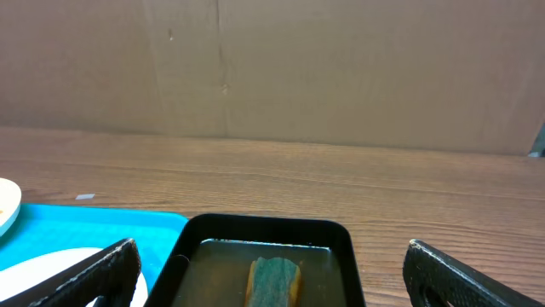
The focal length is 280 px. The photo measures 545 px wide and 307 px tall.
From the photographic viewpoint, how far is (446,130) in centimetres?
57.0

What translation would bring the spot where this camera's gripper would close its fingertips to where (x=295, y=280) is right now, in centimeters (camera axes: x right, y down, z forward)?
(2.4, 8.9, 17.1)

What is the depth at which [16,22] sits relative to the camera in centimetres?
59.3

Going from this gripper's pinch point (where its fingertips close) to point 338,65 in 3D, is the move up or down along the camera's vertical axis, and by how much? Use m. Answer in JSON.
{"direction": "up", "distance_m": 0.205}

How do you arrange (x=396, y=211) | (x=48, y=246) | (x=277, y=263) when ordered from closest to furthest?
(x=277, y=263)
(x=48, y=246)
(x=396, y=211)

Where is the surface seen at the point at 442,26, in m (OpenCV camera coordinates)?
(0.305, -0.222, 0.485)

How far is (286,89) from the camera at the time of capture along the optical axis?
57.6 centimetres

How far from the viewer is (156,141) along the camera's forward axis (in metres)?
0.633

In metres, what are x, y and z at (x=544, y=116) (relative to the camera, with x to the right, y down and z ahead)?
(0.530, -0.070, 0.530)

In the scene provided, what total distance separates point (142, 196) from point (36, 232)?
0.135 metres

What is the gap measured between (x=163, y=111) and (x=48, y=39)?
285mm

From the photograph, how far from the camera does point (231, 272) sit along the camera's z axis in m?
0.301

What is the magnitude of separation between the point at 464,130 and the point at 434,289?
608 mm

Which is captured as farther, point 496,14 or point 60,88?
point 60,88

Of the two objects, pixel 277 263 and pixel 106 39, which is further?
pixel 106 39

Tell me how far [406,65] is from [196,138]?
1.536 ft

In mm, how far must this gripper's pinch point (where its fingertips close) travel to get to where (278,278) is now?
193

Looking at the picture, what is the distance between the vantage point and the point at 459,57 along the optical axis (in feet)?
1.654

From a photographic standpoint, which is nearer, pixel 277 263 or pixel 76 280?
pixel 76 280

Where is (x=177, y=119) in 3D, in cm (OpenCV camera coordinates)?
(-21.5, -7.6, 64.3)

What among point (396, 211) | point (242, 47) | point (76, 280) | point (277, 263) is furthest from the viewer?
point (242, 47)

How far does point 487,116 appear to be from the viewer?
54.5cm

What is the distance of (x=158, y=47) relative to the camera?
568mm

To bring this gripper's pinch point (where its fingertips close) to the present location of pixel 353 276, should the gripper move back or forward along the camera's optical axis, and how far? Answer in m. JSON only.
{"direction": "forward", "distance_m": 0.164}

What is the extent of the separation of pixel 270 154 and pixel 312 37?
241mm

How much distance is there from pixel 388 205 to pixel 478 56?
0.332 meters

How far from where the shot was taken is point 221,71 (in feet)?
1.885
